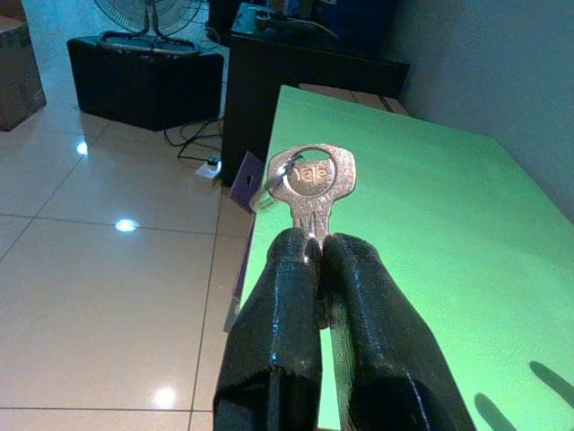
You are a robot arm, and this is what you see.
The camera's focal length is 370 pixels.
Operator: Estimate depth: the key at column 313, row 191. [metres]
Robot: Around 0.12 metres.
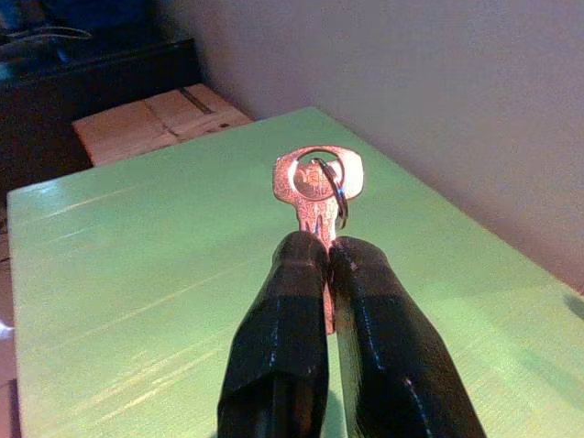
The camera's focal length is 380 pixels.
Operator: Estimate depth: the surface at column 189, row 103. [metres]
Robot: Around 0.81 metres.
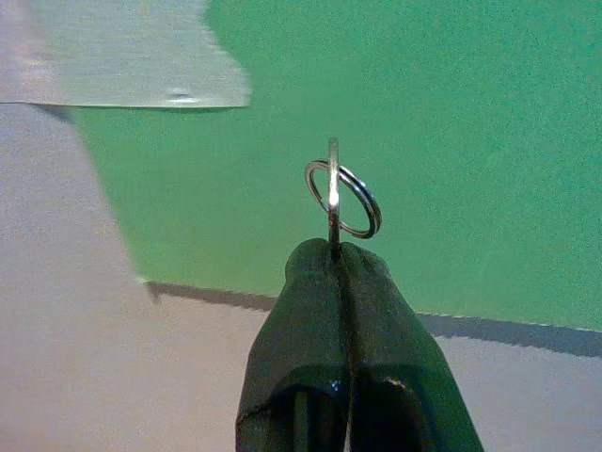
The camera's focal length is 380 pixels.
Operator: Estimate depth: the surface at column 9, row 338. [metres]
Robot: Around 0.25 metres.
